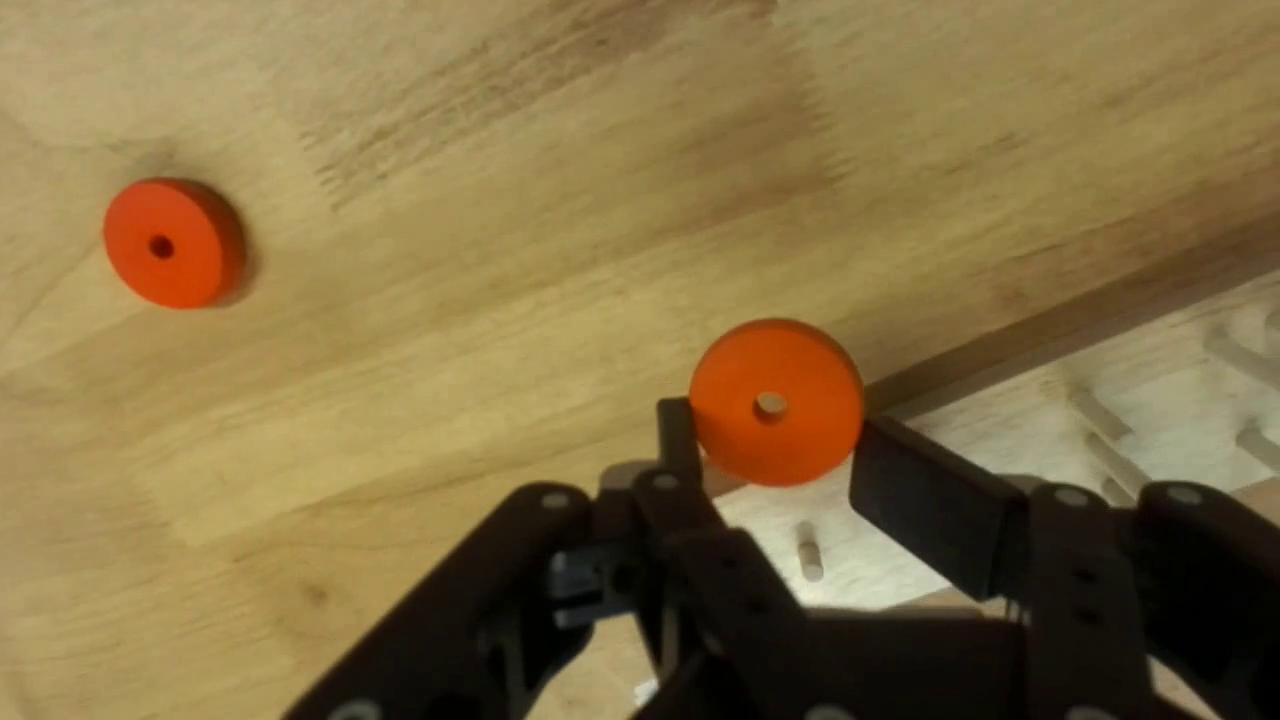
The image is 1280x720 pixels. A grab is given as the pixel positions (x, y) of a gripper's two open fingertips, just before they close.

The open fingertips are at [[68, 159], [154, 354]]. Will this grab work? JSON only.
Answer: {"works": false, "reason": "slips"}

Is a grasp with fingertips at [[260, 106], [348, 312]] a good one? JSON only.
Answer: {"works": false, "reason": "misses"}

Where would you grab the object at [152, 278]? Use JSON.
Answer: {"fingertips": [[141, 139], [226, 339]]}

